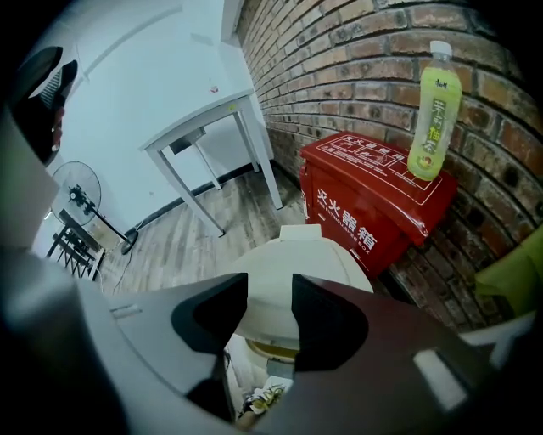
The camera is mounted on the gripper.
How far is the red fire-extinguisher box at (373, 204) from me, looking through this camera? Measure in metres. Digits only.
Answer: 0.181
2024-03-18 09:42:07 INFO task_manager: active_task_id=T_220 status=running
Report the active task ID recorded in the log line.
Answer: The active task ID is T_220.
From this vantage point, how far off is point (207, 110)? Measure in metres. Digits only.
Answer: 0.420
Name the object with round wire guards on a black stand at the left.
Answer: An electric fan
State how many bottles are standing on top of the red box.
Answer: One bottle
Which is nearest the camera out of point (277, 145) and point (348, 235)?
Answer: point (348, 235)
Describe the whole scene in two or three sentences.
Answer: A wide-angle view shows a room with a grey wood-look floor, a pale wall and a brick wall. A red box with white Chinese lettering stands by the bricks with a yellow-green bottle on top, and a white table and a black fan are further back. Dark gripper fingers reach in from the bottom, in front of a white lidded bin.
